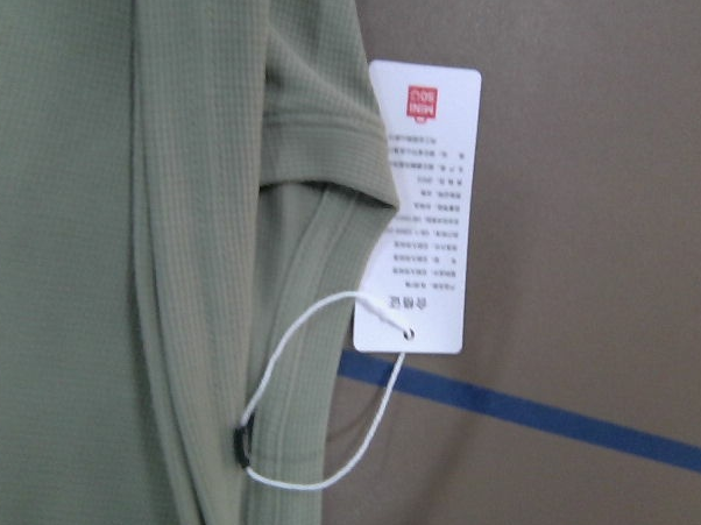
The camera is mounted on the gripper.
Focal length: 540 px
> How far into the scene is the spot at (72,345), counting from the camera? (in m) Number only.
0.172
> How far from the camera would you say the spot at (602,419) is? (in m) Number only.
0.208
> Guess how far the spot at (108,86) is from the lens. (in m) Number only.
0.166
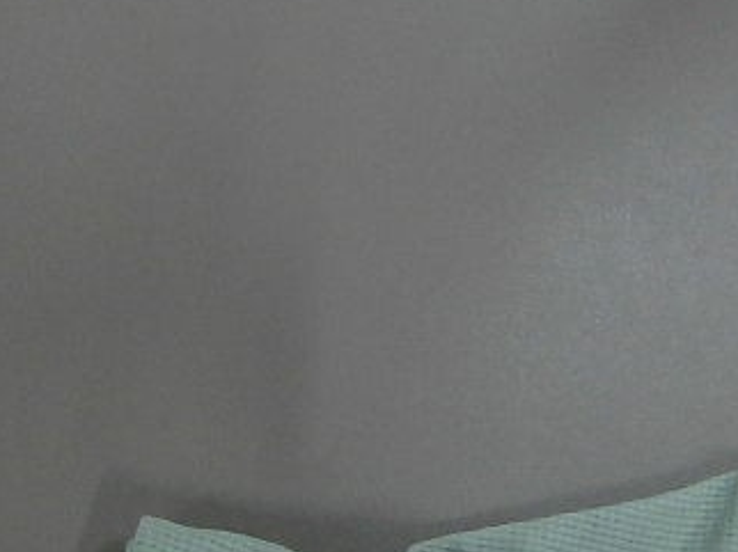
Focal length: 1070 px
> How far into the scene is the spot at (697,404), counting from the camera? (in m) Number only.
0.286
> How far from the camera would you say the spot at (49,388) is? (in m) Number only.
0.253
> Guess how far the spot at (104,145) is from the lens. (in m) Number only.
0.273
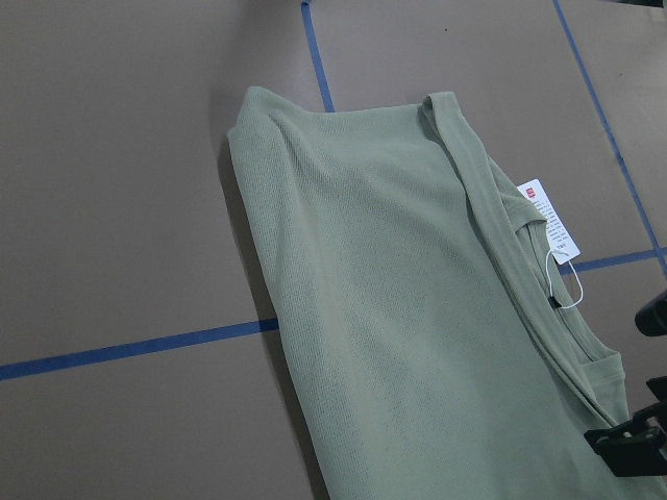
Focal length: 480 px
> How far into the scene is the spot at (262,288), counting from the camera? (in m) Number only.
0.418
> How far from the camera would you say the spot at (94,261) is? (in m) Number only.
0.378
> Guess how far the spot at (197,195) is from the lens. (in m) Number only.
0.426
